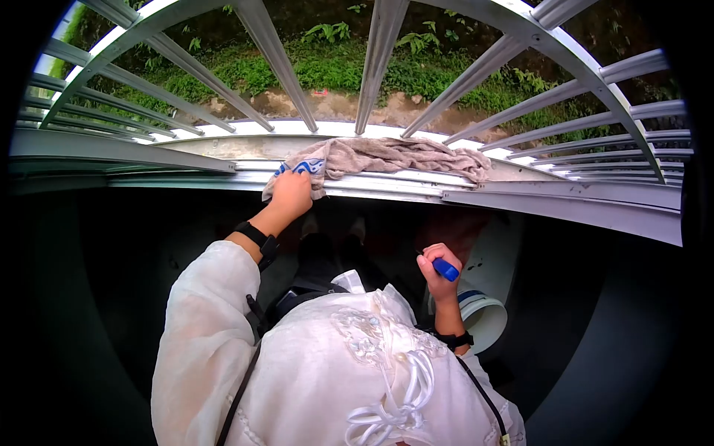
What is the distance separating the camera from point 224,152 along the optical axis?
516 millimetres

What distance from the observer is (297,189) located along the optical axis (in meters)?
0.404

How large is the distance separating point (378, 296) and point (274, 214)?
0.710 feet

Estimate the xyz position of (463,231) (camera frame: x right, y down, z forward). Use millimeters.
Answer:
(587, 96, 1098)

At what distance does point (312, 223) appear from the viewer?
4.032 feet

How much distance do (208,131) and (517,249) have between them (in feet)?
5.150

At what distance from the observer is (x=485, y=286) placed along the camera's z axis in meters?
1.154

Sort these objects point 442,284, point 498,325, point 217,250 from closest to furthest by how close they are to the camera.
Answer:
point 217,250
point 442,284
point 498,325

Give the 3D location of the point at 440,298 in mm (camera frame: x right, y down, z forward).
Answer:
(150, 145, 349)

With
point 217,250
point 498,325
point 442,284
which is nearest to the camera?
point 217,250

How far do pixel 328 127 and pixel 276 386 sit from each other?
52.1cm

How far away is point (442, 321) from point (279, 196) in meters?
0.362

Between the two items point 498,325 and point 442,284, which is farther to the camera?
point 498,325

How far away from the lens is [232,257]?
27.7cm

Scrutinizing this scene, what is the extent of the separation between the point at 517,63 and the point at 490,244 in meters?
1.918

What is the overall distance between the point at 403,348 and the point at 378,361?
0.034 meters

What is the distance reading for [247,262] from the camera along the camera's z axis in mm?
299

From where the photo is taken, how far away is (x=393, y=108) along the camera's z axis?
6.155 ft

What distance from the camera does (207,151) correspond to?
1.688 ft

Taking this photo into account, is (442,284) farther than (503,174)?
No

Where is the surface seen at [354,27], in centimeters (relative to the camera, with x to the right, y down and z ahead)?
(2.2, -171.2, 158.7)

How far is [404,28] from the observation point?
1571 millimetres
